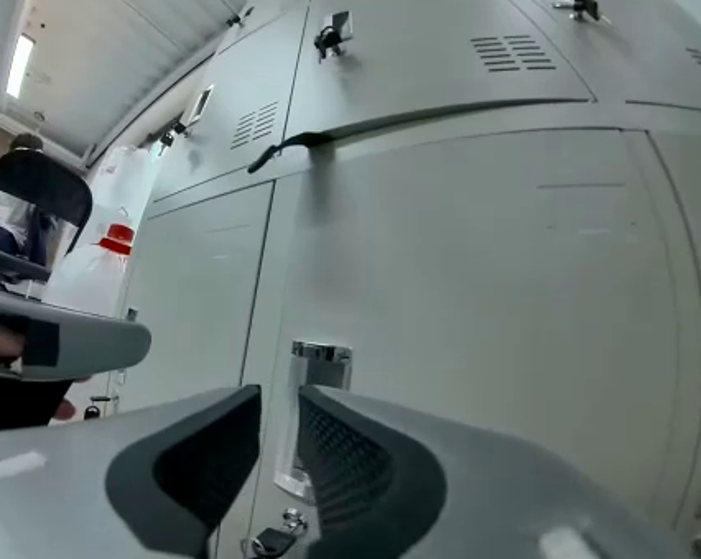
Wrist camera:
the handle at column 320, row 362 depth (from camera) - 16 centimetres
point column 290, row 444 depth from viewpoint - 15 centimetres
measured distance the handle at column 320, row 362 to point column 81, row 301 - 46 centimetres
